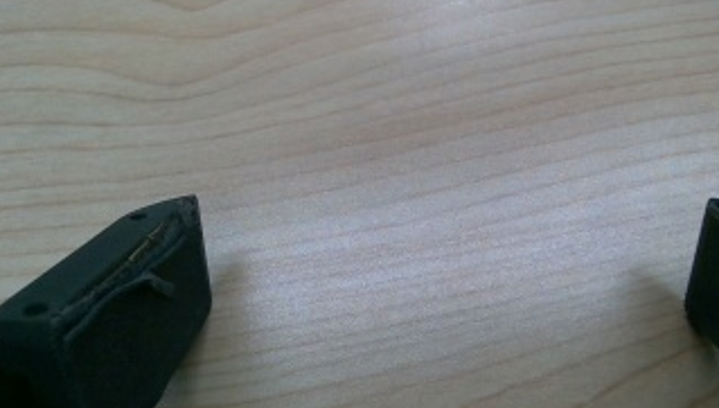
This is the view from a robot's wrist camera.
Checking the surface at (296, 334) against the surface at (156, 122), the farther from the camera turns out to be the surface at (156, 122).
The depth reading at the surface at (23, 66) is 5.0 in.
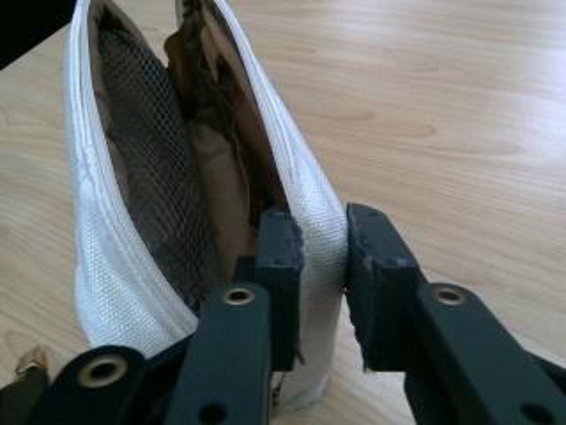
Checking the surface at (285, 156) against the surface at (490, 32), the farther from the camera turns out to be the surface at (490, 32).
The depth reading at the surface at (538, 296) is 6.7 in.
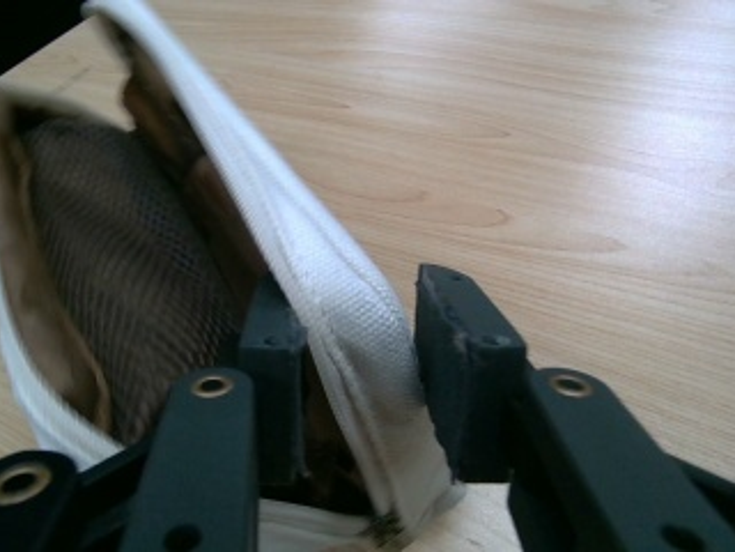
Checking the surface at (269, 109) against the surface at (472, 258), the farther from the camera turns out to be the surface at (269, 109).
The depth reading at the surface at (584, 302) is 8.4 in.
